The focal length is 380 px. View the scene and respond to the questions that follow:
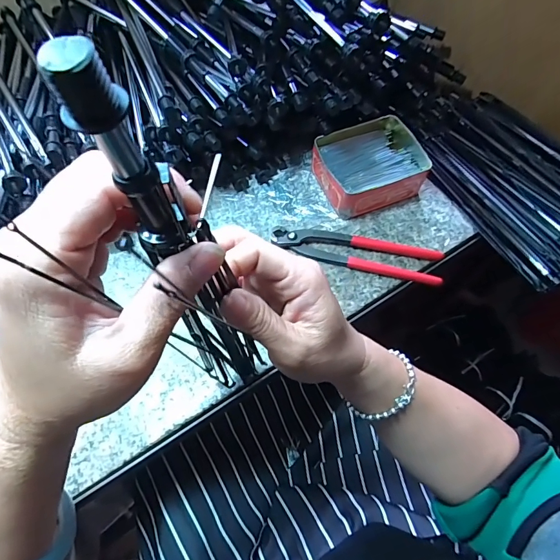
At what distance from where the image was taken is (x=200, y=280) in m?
0.151

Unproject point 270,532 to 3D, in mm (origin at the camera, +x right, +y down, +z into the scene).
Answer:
(-11, 291, 439)

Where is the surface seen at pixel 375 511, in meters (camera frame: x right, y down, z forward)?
(0.104, 0.252, 0.414)

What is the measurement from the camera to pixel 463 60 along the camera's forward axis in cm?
57.5

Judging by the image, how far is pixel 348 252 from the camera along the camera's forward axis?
456 millimetres

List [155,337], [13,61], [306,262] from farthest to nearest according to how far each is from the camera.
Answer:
[13,61]
[306,262]
[155,337]

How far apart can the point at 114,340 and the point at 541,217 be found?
1.605 feet

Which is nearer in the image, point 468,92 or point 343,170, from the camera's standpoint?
point 343,170

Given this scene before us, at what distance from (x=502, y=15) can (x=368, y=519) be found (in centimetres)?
63.8

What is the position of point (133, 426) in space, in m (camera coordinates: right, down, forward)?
(-0.141, 0.140, 0.365)

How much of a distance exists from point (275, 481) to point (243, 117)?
463 mm

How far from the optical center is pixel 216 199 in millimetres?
487

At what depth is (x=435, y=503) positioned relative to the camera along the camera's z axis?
1.060 feet

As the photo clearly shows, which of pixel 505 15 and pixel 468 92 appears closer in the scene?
pixel 505 15

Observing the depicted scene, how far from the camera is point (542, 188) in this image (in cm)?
45.8

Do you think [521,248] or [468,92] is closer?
[521,248]

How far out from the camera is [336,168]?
18.72 inches

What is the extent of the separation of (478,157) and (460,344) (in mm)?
702

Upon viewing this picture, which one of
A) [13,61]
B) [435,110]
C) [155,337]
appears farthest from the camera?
[435,110]

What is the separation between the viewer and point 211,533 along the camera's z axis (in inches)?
17.02

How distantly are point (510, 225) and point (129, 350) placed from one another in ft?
1.530

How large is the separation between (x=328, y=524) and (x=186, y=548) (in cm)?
15.6

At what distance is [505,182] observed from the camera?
0.478 meters
